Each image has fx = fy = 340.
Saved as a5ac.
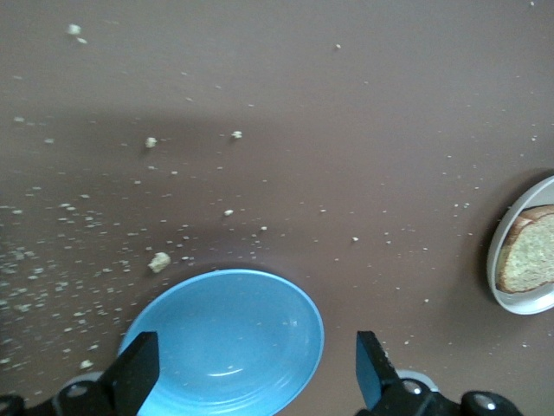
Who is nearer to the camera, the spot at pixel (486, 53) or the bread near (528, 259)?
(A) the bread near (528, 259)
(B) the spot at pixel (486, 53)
B
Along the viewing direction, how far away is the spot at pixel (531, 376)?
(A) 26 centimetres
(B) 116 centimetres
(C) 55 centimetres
C
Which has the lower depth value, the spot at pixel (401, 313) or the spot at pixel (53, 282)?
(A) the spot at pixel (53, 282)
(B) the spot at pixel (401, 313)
A
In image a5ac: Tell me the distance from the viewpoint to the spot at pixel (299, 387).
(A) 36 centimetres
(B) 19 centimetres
A
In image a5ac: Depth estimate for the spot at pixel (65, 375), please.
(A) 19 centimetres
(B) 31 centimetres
B
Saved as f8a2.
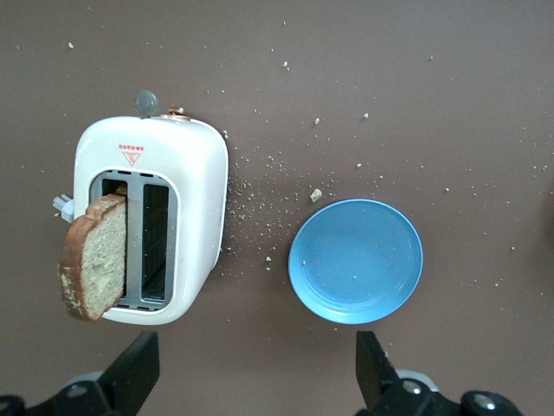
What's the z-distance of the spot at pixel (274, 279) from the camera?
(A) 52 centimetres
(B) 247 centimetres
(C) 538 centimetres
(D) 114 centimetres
A
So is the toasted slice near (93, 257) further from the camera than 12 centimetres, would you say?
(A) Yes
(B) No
A
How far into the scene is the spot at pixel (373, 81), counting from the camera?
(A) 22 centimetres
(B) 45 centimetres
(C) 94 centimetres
B
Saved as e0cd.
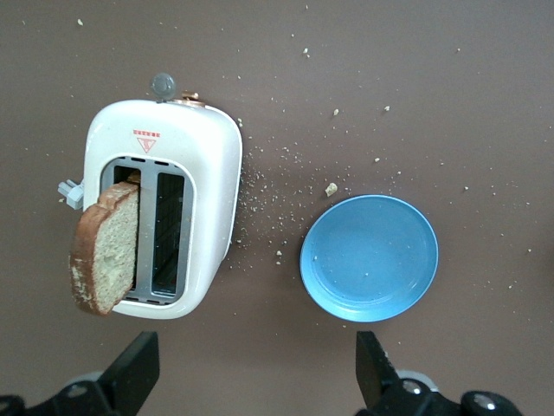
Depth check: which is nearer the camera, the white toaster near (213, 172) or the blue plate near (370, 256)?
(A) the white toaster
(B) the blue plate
A
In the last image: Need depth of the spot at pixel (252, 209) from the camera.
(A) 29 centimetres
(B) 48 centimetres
B
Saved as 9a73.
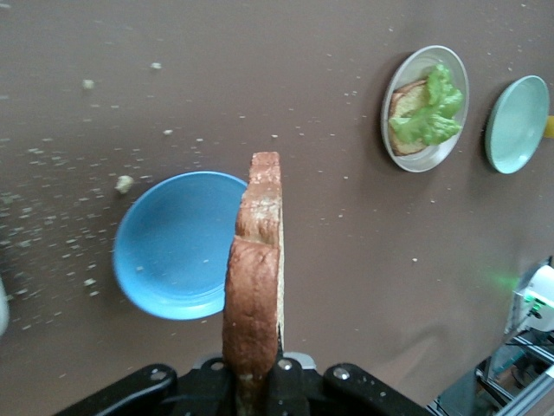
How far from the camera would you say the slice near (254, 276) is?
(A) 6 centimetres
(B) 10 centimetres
B
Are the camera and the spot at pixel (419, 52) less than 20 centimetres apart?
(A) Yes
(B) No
B
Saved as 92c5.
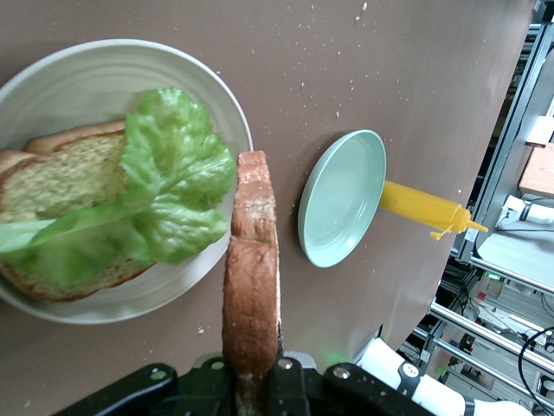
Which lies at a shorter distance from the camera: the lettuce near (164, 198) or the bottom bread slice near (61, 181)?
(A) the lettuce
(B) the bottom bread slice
B
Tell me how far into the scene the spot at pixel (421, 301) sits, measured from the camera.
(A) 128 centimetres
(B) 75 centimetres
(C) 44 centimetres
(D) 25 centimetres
A
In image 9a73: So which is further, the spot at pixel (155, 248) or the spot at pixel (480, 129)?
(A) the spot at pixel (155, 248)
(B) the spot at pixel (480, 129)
B
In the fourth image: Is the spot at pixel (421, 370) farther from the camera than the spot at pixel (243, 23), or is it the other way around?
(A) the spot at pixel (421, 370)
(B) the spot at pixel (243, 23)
A
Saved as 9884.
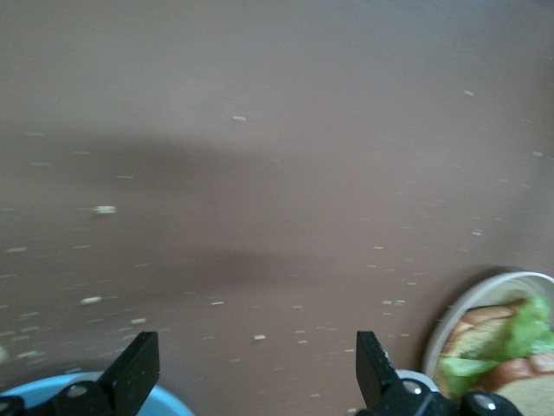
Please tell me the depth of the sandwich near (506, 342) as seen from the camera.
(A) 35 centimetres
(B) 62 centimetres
A
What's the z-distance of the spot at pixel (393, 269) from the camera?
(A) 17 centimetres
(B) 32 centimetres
B
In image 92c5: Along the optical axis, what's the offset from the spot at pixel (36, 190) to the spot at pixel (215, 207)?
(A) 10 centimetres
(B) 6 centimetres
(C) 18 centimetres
A
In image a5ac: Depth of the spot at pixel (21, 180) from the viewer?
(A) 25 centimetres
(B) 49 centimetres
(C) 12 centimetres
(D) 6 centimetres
A
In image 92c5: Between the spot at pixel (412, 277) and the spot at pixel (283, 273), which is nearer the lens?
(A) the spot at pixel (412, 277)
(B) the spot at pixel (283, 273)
B
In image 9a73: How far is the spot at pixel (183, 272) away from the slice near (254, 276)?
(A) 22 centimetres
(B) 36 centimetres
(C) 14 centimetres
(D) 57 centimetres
B
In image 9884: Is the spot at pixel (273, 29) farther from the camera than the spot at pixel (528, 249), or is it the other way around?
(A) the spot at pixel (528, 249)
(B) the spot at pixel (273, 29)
A
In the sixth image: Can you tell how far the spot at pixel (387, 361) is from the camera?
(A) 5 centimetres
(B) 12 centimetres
B
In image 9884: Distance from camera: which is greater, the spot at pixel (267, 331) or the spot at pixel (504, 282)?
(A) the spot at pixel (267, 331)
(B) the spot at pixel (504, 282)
B
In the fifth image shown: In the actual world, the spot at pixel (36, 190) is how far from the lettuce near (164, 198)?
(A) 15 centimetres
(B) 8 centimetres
B
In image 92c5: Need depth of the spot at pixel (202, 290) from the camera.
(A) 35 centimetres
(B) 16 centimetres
A
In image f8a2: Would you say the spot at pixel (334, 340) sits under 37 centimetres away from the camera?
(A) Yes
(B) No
B
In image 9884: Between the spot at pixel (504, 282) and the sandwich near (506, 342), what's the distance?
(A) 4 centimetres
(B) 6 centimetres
B
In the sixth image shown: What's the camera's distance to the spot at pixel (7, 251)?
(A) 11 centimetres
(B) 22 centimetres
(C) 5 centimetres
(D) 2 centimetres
B
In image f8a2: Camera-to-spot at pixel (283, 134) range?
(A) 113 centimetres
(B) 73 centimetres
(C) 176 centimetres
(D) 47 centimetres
D
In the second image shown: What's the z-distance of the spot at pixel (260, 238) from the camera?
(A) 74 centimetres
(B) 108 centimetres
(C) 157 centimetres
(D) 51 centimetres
D
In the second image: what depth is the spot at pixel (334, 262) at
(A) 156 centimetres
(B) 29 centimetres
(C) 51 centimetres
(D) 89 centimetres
C
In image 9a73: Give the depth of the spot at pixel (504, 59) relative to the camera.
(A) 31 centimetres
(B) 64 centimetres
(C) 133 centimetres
B
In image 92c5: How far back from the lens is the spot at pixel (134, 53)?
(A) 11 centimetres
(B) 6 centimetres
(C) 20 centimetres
C
